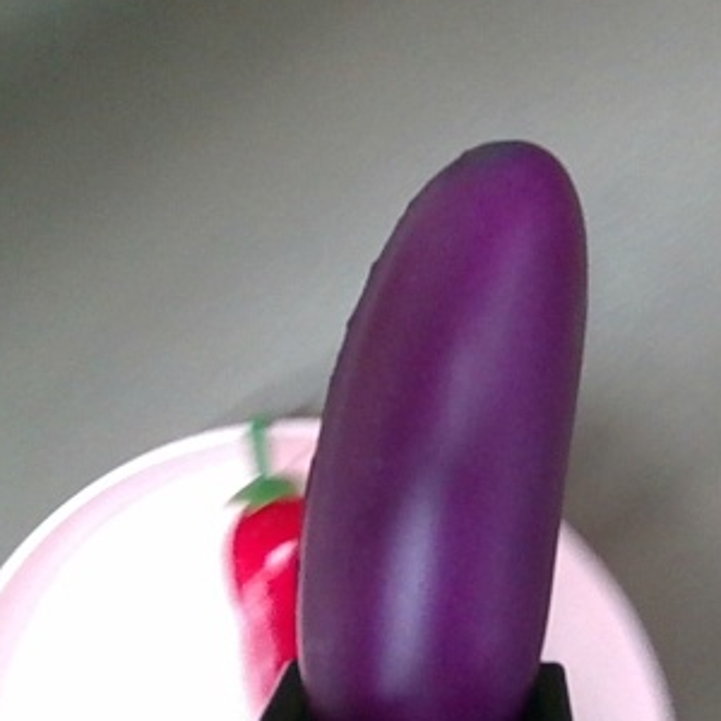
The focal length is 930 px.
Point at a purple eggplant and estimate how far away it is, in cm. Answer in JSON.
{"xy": [450, 409], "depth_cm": 12.5}
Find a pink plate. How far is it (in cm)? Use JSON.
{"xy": [92, 674], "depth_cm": 26.2}
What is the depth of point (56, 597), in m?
0.254
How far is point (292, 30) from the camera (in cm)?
26.8
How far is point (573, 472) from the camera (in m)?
0.266
